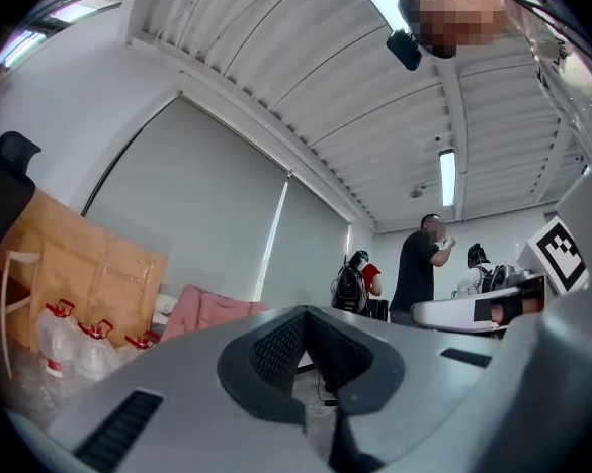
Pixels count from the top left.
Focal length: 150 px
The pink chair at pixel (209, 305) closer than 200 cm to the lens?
Yes.
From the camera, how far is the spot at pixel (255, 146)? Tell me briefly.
That's 172 cm.
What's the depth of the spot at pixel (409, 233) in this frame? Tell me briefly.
Approximately 304 cm.
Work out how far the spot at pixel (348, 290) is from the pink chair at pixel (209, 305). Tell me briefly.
Close to 113 cm.
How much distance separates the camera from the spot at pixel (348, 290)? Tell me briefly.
131 cm or so.
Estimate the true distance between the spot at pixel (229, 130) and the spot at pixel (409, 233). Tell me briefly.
approx 393 cm
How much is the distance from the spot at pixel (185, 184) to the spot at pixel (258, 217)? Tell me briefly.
Around 79 cm, point to point.
